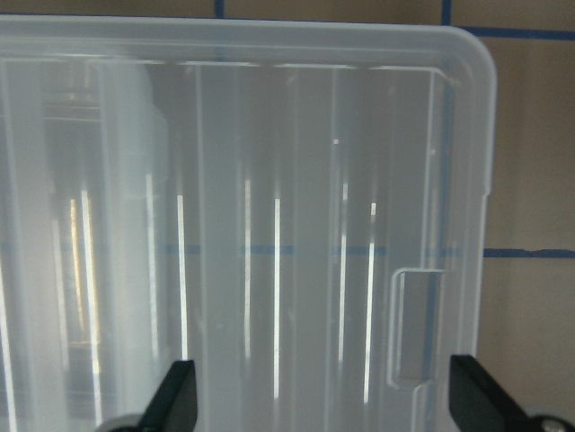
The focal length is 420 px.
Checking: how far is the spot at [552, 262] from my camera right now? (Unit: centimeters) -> roughly 47.6 centimeters
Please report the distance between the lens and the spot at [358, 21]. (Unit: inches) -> roughly 17.0 inches
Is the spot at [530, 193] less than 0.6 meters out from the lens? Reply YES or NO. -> YES
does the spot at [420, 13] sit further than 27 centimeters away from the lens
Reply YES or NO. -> YES
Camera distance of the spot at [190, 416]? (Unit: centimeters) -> roughly 13.8 centimeters
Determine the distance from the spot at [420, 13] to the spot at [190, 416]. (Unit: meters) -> roughly 0.437 meters
